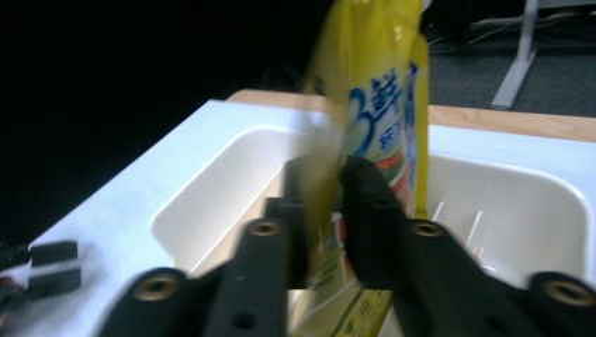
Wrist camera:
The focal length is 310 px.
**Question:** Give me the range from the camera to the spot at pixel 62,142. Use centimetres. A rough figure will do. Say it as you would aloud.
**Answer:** Eighty-six centimetres

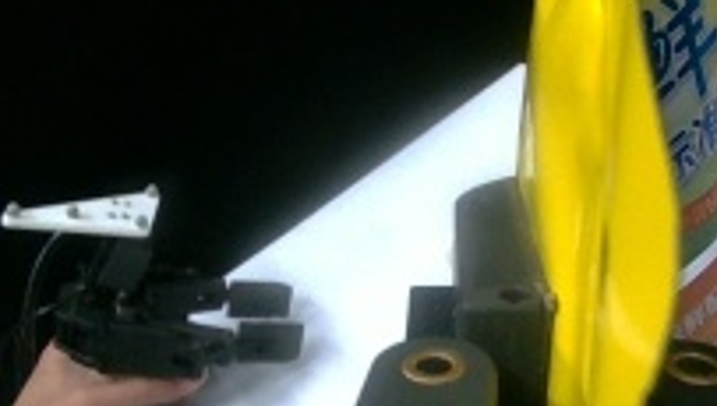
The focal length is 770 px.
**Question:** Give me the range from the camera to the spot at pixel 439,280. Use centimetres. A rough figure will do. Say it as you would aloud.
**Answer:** Forty-nine centimetres

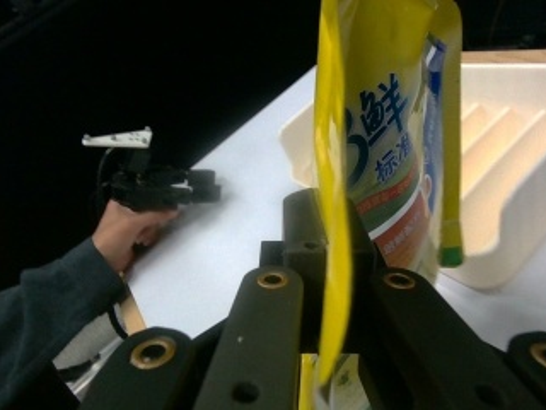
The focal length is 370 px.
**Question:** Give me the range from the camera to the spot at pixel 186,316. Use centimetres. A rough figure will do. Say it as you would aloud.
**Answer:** Thirty-nine centimetres

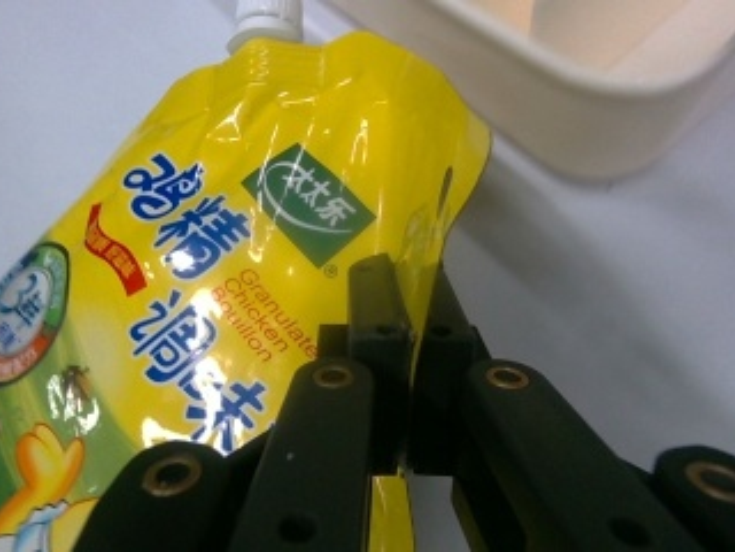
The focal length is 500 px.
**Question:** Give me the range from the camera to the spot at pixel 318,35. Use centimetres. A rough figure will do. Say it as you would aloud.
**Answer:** Nineteen centimetres

